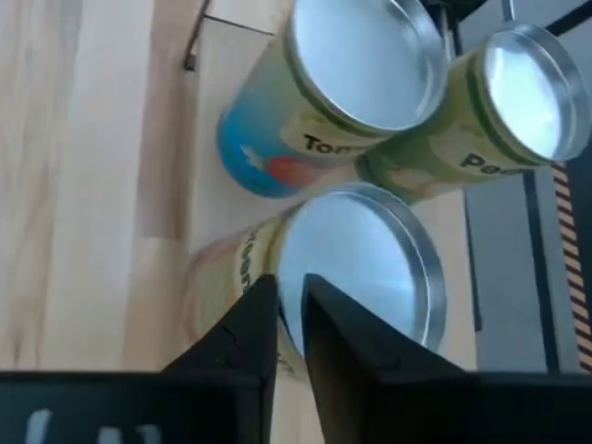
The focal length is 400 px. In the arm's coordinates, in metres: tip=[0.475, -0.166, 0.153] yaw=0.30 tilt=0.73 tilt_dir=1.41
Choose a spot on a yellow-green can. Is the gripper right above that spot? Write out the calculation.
Yellow-green can: at (519, 93)
Where the gripper would land: (179, 318)
Error right in the image ≈ 0.120 m
Error up in the image ≈ 0.095 m
Image right, in the arm's axes = (cos(yaw), sin(yaw)) = (cos(0.30), sin(0.30)) = (0.955, 0.296)
Image up, in the arm's axes = (-sin(yaw), cos(yaw)) = (-0.296, 0.955)
Move = error right · image right + error up · image up = 0.120 · (0.955, 0.296) + 0.095 · (-0.296, 0.955) = (0.086, 0.126) m
Target = tip + move = (0.475, -0.166) + (0.086, 0.126) = (0.561, -0.040) m
Distance to move = √(0.086² + 0.126²) = 0.153 m
Lined up (within 0.02 m)? 0.153 ≥ 0.02, so no
